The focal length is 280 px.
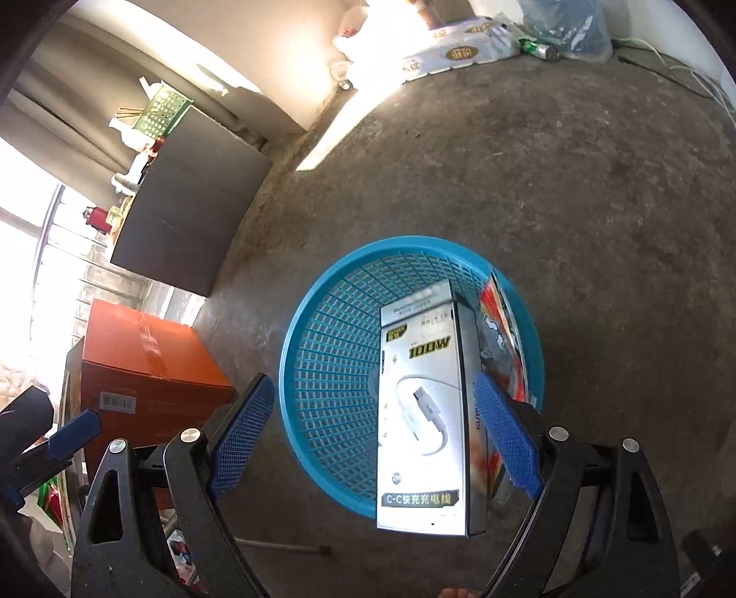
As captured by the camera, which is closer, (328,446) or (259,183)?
(328,446)

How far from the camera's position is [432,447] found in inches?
7.19

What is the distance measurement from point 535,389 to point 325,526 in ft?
1.698

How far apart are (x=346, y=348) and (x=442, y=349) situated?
15.0 centimetres

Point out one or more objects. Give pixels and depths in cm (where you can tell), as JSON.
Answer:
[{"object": "silver charging-cable box", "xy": [419, 414]}, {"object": "orange carton", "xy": [147, 368], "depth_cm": 49.2}, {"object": "blue mesh basket", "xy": [295, 350]}, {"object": "red wrapper", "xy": [504, 331]}]

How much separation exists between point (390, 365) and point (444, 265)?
4.03 inches

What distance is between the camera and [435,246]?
24.0cm

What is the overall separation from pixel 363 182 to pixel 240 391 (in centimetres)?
61.0

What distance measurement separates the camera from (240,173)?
83.1 centimetres

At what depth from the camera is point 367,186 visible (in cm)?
61.7

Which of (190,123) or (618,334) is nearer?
(618,334)

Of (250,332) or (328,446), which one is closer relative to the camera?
(328,446)

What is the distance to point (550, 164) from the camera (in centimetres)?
40.4

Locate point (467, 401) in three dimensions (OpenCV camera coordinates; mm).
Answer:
(66, 71, 187)

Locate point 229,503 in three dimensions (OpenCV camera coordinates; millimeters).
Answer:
(-418, 580, 582)

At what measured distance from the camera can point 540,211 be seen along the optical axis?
401 millimetres

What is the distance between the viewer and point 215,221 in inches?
32.46

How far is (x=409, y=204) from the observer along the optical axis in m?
0.542
